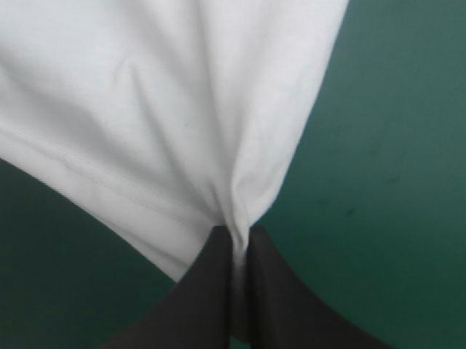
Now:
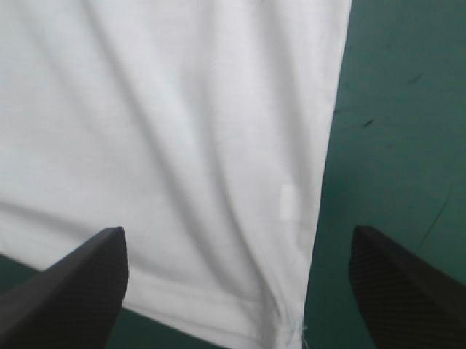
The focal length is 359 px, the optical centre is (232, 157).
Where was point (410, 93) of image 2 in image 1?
[382, 192]
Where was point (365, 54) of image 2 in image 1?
[345, 156]
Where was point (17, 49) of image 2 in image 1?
out of view
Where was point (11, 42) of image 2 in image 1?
out of view
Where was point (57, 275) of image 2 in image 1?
on the gripper
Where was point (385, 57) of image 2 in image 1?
[363, 160]
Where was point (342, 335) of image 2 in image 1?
out of view
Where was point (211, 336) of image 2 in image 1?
out of view
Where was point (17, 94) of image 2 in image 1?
out of view
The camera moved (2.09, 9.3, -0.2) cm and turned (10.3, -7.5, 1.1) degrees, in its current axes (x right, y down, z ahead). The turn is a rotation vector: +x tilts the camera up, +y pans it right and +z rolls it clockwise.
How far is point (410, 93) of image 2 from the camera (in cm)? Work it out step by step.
In image 1: (382, 192)
Lens distortion: small
Without the rotation = (382, 192) rotated by (-10.3, 7.5, -1.1) degrees = (449, 260)
Disparity in y = 260 - 93 = 167 px
Pixels from centre = 260 - 157 = 103 px
Depth = (focal length * move down - pixels from centre * move ahead) / disparity = (359 * 9.3 - 103 * (-0.2)) / 167 = (3338.7 - (-20.6)) / 167 = 3359.3 / 167 = 20.1 cm
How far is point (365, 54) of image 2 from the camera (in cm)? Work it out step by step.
In image 1: (345, 156)
Lens distortion: small
Without the rotation = (345, 156) rotated by (-10.3, 7.5, -1.1) degrees = (402, 220)
Disparity in y = 220 - 54 = 166 px
Pixels from centre = 220 - 157 = 63 px
Depth = (focal length * move down - pixels from centre * move ahead) / disparity = (359 * 9.3 - 63 * (-0.2)) / 166 = (3338.7 - (-12.6)) / 166 = 3351.3 / 166 = 20.2 cm
